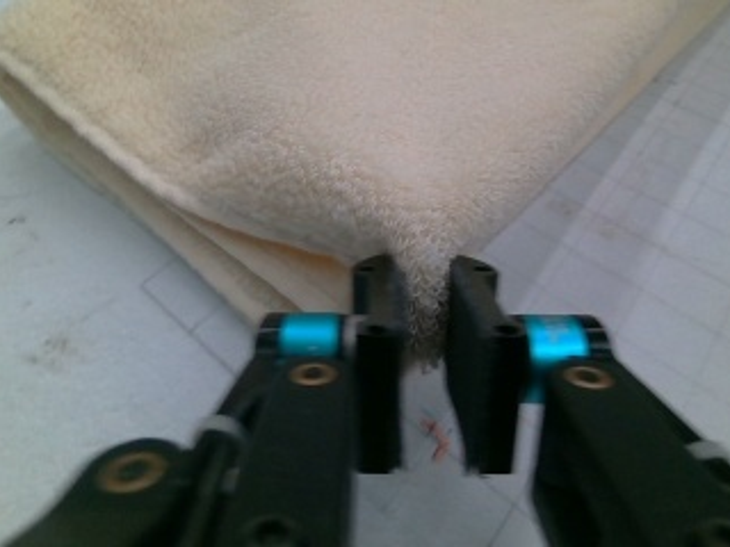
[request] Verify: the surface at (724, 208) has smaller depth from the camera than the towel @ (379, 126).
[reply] Nope.
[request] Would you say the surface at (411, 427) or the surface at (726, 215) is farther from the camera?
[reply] The surface at (726, 215) is more distant.
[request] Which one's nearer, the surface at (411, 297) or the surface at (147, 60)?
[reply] Closer: the surface at (411, 297)
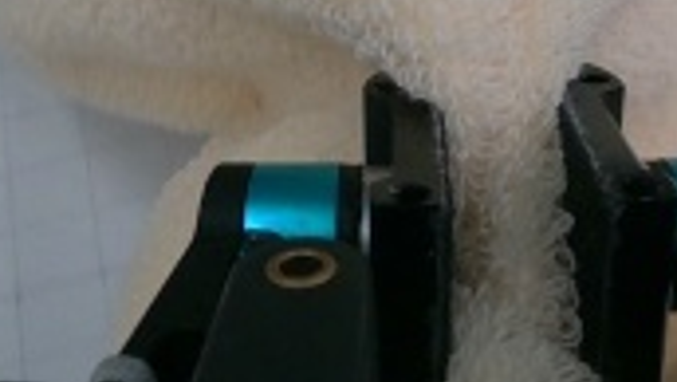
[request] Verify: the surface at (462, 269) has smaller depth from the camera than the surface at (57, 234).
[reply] Yep.
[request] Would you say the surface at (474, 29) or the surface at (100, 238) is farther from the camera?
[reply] The surface at (100, 238) is more distant.
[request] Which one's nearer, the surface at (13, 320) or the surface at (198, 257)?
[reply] Closer: the surface at (198, 257)
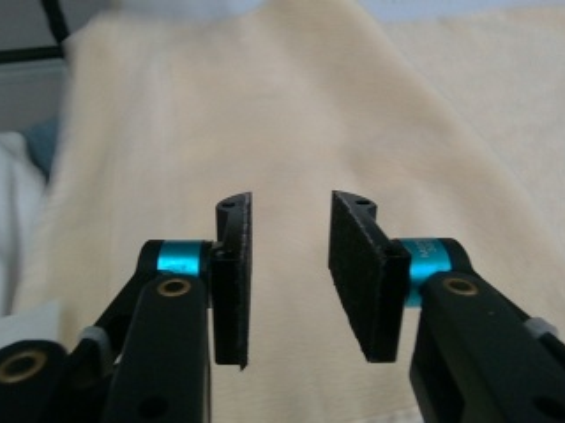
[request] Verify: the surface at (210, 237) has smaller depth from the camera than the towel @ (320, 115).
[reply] Yep.
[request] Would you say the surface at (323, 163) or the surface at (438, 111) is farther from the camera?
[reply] The surface at (438, 111) is more distant.
